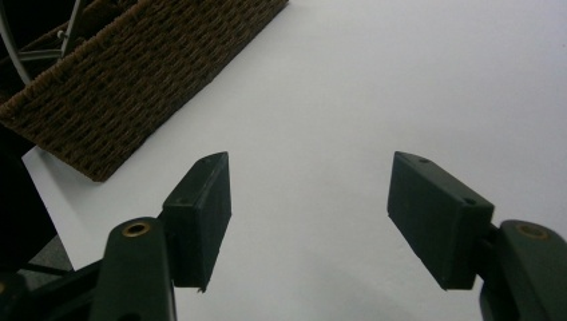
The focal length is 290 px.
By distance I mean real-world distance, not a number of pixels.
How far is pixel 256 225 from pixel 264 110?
132 millimetres

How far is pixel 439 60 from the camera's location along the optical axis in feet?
0.836

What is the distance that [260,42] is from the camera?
0.403 meters

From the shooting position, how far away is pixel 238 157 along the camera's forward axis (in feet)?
0.925

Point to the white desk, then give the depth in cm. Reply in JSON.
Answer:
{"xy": [401, 80], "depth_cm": 25.8}

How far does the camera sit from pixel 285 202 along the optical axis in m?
0.230

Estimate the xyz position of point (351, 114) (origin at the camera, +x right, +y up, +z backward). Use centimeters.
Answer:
(6.0, 4.1, -25.8)

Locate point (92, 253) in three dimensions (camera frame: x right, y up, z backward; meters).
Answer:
(-0.186, -0.091, -0.283)

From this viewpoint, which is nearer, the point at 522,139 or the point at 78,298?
the point at 78,298

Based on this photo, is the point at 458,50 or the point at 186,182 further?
the point at 458,50

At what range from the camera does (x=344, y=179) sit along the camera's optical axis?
0.725ft

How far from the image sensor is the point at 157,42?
332mm

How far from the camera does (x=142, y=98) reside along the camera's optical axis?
13.50 inches

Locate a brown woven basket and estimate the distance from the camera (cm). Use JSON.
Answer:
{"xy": [126, 86], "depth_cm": 32.8}

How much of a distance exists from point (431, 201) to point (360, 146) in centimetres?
15.6

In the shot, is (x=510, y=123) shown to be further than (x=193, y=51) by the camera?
No

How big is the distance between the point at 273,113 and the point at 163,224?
24.0 cm

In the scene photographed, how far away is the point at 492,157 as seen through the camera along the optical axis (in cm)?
18.7

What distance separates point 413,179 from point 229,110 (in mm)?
272
